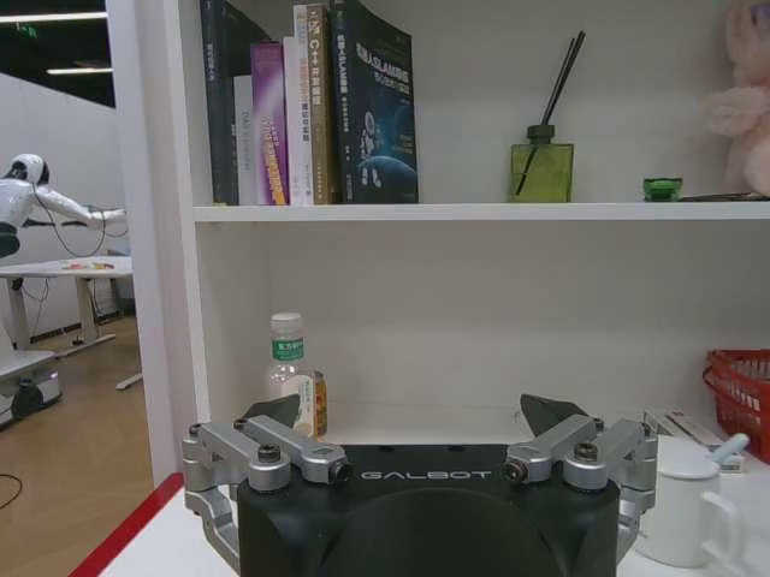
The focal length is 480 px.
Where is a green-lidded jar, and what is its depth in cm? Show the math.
Pixel: (542, 162)
Edge pixels: (511, 164), (573, 164)
Size in the image = 573 - 511 = 62 px
Real size ~ 8.9 cm
Distance = focal length * real size / size in the image = 480 * 8.9 / 62 = 68.9 cm
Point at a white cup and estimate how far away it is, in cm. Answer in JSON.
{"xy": [693, 528], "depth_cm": 43.8}
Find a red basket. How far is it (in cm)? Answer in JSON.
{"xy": [736, 375], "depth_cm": 64.6}
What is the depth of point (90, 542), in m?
1.51
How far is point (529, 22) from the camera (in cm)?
70.4
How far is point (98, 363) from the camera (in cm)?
350.9
